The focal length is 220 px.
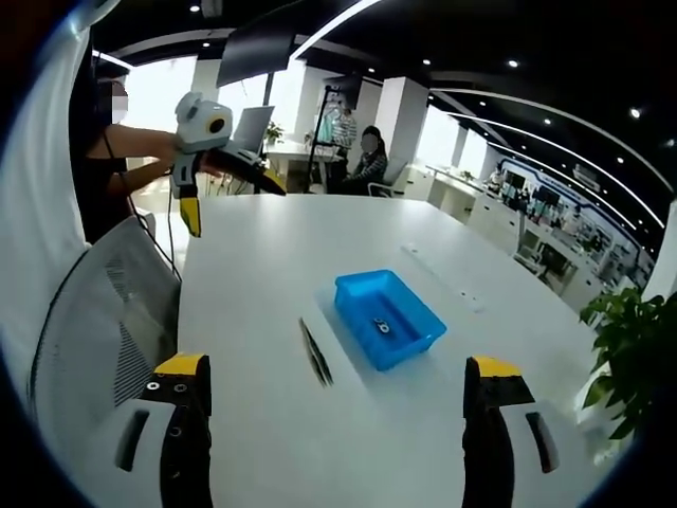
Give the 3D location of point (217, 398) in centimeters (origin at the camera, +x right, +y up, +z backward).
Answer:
(-14.7, -16.7, -20.0)

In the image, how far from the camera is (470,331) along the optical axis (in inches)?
14.94

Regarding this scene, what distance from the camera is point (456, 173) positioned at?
15.509 ft

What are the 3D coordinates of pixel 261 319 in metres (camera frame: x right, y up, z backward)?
(-0.122, -0.094, -0.327)

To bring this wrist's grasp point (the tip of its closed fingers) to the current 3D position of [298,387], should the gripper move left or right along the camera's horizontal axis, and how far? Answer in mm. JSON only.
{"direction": "left", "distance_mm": 56}

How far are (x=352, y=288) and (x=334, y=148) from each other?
226.2 cm

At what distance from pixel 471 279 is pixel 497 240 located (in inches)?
81.06

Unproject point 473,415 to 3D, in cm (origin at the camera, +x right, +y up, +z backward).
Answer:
(5.6, -6.5, -6.4)

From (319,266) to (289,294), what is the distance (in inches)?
4.53

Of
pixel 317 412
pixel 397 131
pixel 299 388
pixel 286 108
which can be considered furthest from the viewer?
pixel 397 131

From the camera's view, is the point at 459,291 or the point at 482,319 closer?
the point at 482,319

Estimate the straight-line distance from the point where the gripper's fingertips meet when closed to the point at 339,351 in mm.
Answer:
195

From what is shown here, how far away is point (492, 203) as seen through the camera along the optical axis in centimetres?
229.8

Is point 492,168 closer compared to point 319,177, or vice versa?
point 319,177

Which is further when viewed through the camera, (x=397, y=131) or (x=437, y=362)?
(x=397, y=131)

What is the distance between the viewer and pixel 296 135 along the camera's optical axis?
3819 mm

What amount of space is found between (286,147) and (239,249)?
2446 millimetres

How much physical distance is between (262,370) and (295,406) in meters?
0.065

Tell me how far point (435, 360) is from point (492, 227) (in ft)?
8.104

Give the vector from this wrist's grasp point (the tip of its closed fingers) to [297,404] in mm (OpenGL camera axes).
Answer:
(-54, -113, -98)

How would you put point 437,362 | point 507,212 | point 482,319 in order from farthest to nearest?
1. point 507,212
2. point 482,319
3. point 437,362

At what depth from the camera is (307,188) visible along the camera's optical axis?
7.957 feet

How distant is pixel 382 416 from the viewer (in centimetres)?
22.5

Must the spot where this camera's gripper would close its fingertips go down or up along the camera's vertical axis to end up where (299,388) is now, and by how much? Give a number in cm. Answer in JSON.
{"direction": "down", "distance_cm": 10.1}

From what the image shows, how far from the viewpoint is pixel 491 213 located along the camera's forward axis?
2.130 meters

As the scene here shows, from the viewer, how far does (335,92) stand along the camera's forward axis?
162.8 cm

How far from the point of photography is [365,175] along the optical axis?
2.225 m
